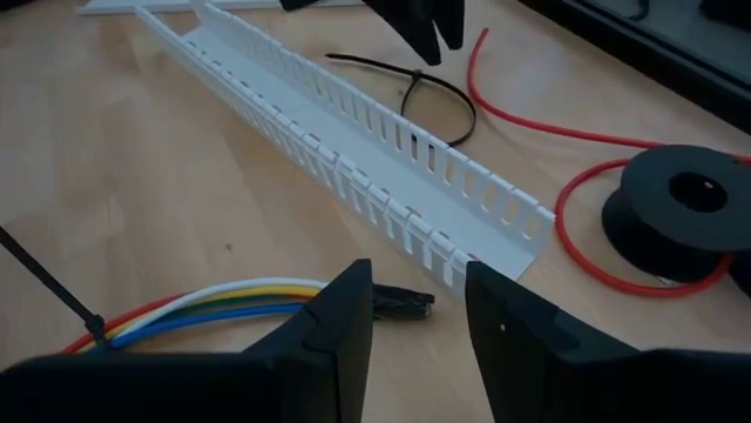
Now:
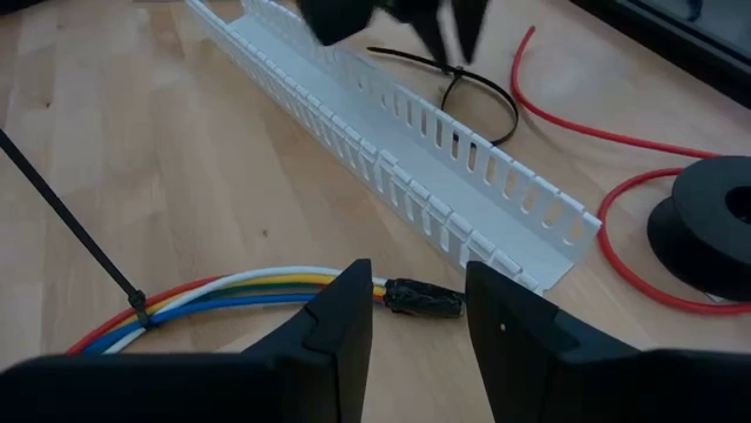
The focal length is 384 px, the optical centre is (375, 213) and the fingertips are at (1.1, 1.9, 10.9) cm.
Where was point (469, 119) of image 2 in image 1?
[427, 121]
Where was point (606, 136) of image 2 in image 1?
[559, 132]
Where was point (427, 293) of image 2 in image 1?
[393, 296]
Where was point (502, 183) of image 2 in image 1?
[461, 183]
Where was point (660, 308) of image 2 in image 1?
[617, 294]
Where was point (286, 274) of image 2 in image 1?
[254, 286]
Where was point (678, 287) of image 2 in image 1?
[632, 273]
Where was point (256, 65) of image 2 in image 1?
[212, 76]
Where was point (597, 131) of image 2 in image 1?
[551, 127]
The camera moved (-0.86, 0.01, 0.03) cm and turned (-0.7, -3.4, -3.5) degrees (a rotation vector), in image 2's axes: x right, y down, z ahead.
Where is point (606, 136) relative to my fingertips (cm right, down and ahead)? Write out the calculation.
Match in image 1: (559, 132)
Lens distortion: small
With the camera's turn undone = (559, 132) rotated by (0.7, 3.4, 3.5) degrees = (593, 137)
Parallax in x = 593 − 606 = -13 px
Pixels from centre = 593 − 375 = 218 px
Depth = (focal length × move right − pixels from centre × move ahead) / parallax = (384 × (-0.86) − 218 × 0.03) / (-13) = (-330.24 − 6.54) / (-13) = -336.78 / (-13) = 25.9 cm
Right of the camera = (x − centre x) × depth / focal length = (606 − 375) × 25.9 / 384 = 15.6 cm
Down from the camera = (y − centre y) × depth / focal length = (136 − 213) × 25.9 / 384 = -5.2 cm
From the fingertips = (right, down, depth) − fingertips = (15.6, -5.2, 25.9) − (1.1, 1.9, 10.9) = (14.5, -7.1, 15.0) cm
If I closed now, would that point be between the fingertips? no
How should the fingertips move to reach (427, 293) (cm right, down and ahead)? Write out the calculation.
Match in image 1: (393, 296)
Lens distortion: small
With the camera's turn undone = (393, 296) rotated by (0.7, 3.4, 3.5) degrees = (411, 293)
Parallax in x = 411 − 427 = -16 px
Pixels from centre = 411 − 375 = 36 px
Depth = (focal length × move right − pixels from centre × move ahead) / parallax = (384 × (-0.86) − 36 × 0.03) / (-16) = (-330.24 − 1.08) / (-16) = -331.32 / (-16) = 20.7 cm
Right of the camera = (x − centre x) × depth / focal length = (427 − 375) × 20.7 / 384 = 2.8 cm
Down from the camera = (y − centre y) × depth / focal length = (293 − 213) × 20.7 / 384 = 4.3 cm
From the fingertips = (right, down, depth) − fingertips = (2.8, 4.3, 20.7) − (1.1, 1.9, 10.9) = (1.7, 2.4, 9.8) cm
If I closed now, would that point be between the fingertips? no
